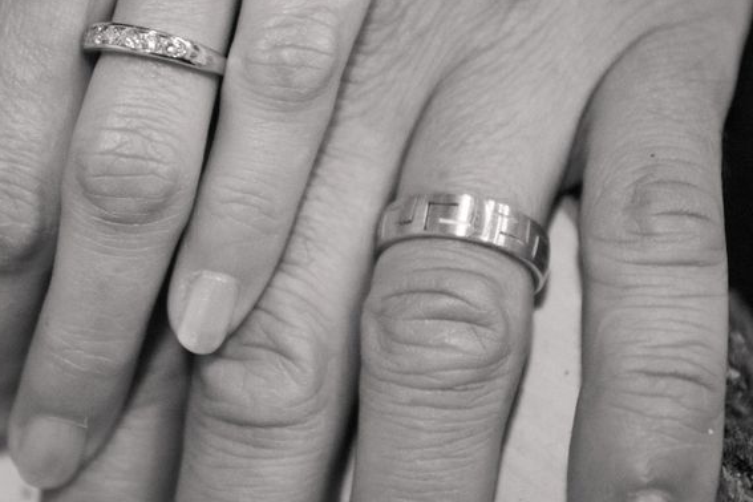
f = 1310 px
Give me the direct distance from the engraved wedding ring at (469, 227) to the ring with small diamond at (153, 45).
A) 4.8 cm B) 10.5 cm
Answer:
A
What distance is the engraved wedding ring at (469, 227) from the camera at?
A) 8.5 cm B) 17.3 cm
Answer:
B
Let me know the depth of the ring with small diamond at (153, 45).
A) 17.2 cm B) 31.7 cm
Answer:
A
